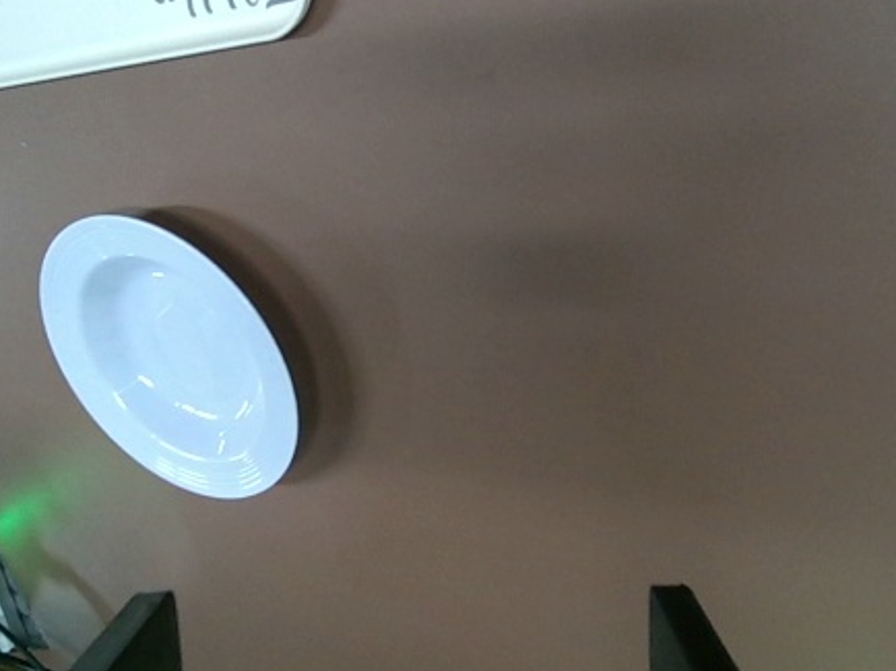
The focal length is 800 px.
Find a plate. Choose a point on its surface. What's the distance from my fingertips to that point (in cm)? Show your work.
Where the fingertips would meet: at (416, 599), depth ~ 16.4 cm
Plate: at (172, 362), depth ~ 57.0 cm
Ahead = object depth - fingertip depth = 57.0 - 16.4 = 40.6 cm
Right of the fingertips ~ -20.1 cm
Down from the fingertips ~ -2.2 cm
Total distance = sqrt(ahead**2 + right**2 + down**2) = sqrt(40.6**2 + (-20.1)**2 + (-2.2)**2) = 45.4 cm
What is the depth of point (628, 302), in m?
0.406
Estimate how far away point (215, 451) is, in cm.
57.3
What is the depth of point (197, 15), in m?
0.437
